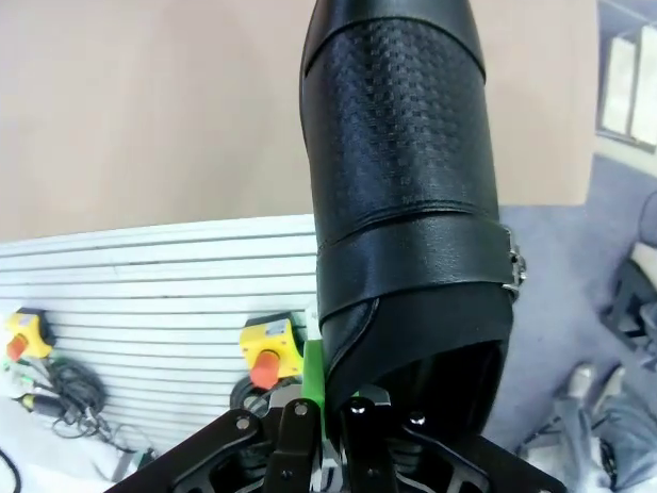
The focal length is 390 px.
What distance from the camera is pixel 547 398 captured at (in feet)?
5.635

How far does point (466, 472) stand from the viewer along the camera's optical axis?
0.082 meters

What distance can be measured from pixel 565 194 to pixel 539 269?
1239 millimetres

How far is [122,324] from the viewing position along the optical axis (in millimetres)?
588

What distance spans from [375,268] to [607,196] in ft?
5.200

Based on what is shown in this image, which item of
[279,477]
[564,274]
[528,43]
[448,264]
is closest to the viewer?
[279,477]

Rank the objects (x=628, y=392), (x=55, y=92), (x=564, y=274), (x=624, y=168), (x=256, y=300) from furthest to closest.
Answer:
(x=628, y=392) > (x=564, y=274) > (x=624, y=168) > (x=256, y=300) > (x=55, y=92)

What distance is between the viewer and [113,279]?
55.0 centimetres

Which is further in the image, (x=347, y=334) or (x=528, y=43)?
(x=528, y=43)

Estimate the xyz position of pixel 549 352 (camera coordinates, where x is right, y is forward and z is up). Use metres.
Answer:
(1.050, 1.581, -0.498)

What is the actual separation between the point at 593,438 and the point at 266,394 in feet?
6.422

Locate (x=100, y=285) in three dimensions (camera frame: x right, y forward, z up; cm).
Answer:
(-37.2, 55.5, -6.2)

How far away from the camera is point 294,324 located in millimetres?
567

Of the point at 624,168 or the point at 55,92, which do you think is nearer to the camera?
the point at 55,92

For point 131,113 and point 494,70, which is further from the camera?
point 131,113

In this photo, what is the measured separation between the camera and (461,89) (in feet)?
0.382

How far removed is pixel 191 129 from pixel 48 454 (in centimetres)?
134.5

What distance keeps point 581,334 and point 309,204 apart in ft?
5.778

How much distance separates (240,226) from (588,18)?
0.471 m

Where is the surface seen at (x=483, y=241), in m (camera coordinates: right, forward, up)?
(0.046, 0.109, 0.002)

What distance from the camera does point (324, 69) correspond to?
4.80 inches

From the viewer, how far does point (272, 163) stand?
0.329 meters

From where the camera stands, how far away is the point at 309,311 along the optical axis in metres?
0.555
